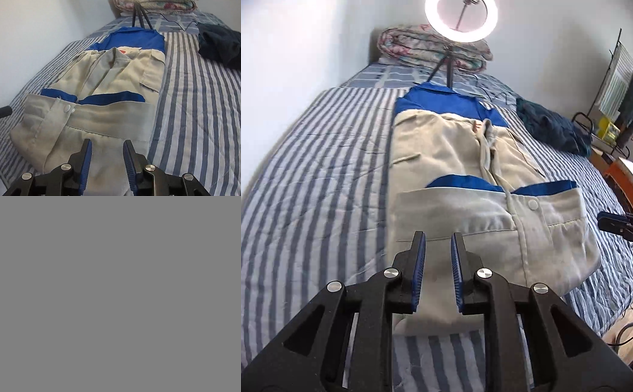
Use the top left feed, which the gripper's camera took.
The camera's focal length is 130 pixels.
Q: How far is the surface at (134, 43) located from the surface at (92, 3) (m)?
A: 0.729 m
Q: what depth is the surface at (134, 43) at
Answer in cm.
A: 45.5 cm
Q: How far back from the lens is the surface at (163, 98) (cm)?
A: 25.1 cm
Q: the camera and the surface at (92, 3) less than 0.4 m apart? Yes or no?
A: No
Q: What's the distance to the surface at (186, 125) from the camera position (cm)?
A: 19.5 cm
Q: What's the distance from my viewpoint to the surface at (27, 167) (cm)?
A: 19.1 cm
